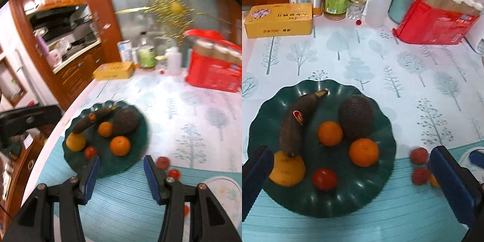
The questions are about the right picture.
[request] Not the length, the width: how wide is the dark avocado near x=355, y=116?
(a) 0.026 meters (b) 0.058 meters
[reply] (b)
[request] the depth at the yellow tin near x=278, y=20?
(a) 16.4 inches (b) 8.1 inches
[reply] (a)
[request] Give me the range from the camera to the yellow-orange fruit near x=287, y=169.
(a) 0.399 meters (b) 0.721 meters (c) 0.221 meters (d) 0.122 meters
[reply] (c)
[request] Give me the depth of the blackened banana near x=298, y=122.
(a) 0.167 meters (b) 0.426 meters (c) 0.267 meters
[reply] (c)
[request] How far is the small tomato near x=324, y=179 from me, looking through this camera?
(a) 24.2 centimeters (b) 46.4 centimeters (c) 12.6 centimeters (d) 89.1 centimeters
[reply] (a)
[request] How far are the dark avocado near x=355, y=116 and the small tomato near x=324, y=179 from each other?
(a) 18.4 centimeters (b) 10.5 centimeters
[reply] (b)
